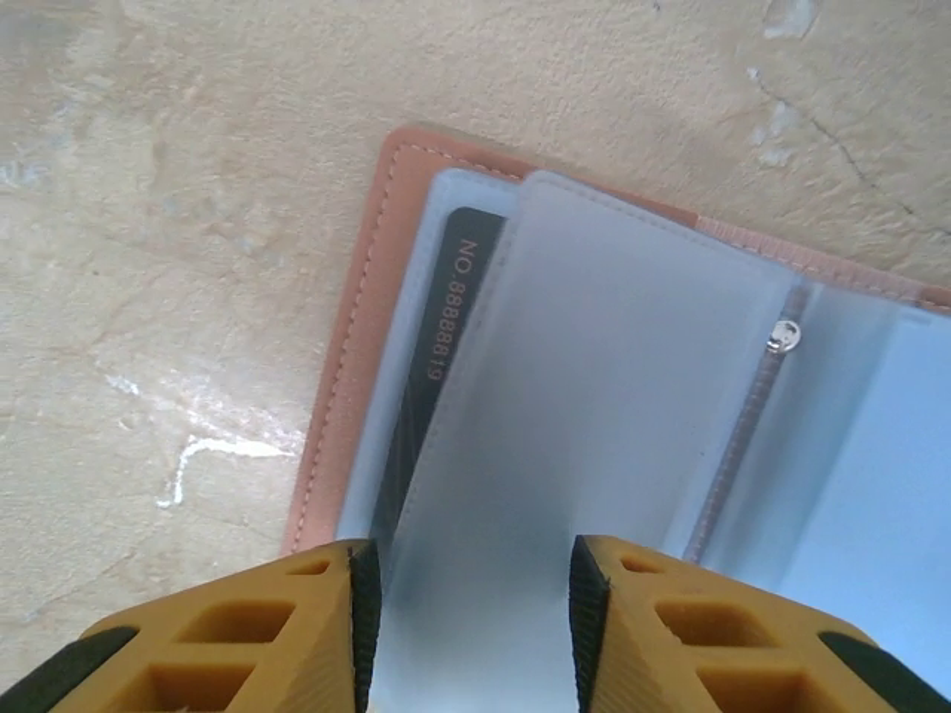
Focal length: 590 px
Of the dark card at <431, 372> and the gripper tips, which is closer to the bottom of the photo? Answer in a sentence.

The gripper tips are nearer the bottom of the photo than the dark card at <431, 372>.

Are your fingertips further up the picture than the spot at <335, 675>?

Yes.

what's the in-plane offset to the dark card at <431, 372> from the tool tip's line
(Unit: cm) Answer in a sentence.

In the plane at right angles to the fingers, the tool must move to align with the dark card at <431, 372> by 0.8 centimetres left and 2.3 centimetres up.

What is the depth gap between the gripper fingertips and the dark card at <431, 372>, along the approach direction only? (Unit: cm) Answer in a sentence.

The along-axis distance from the fingertips to the dark card at <431, 372> works out to 2.2 centimetres.

